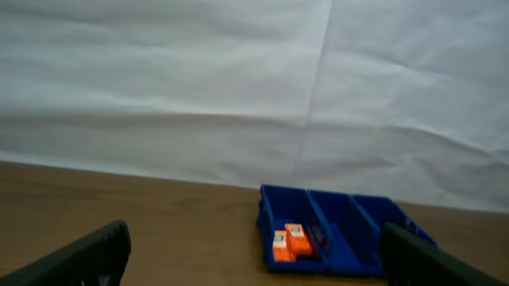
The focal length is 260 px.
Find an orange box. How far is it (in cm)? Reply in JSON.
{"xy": [299, 243], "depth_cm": 44.6}
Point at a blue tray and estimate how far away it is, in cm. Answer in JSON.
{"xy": [342, 218], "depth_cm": 55.0}
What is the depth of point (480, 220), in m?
0.715
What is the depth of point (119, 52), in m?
0.541
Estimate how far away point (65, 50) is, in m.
0.532
